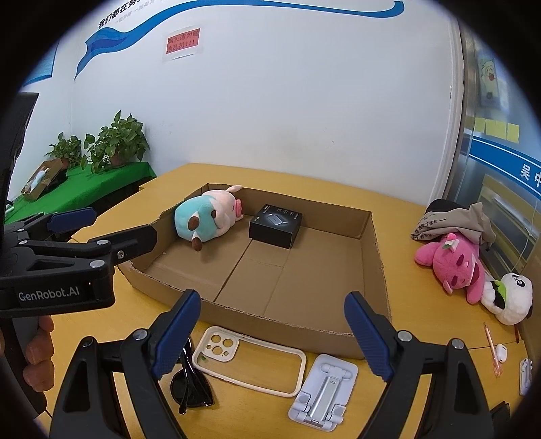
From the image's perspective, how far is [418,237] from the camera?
21.44 inches

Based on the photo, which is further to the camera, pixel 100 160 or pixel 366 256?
pixel 100 160

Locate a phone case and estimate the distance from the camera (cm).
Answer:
[250, 357], 25.5 cm

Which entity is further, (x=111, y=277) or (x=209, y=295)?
(x=209, y=295)

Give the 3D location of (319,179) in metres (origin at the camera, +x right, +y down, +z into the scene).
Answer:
(0.229, -0.262, 0.959)

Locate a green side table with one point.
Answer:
[85, 189]

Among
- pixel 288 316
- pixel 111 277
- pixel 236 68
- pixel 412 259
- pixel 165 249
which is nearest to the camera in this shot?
pixel 111 277

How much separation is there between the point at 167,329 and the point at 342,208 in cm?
48.4

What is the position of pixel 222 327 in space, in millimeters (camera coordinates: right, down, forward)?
(-74, 142, 285)

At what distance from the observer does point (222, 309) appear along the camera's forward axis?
239 millimetres

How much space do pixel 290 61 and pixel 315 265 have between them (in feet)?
2.87

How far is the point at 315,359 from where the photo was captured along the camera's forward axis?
24.8cm

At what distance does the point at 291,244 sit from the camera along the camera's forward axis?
470mm

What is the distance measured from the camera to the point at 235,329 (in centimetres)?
27.3

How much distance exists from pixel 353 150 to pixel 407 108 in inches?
13.93

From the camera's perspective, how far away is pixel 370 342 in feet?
0.25

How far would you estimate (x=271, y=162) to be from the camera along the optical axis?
3.215ft

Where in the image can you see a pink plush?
(452, 260)

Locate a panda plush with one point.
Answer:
[510,297]

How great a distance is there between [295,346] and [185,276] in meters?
0.24

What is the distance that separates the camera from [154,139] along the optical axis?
105.3 cm

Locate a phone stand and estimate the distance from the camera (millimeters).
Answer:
[324, 391], 198 millimeters
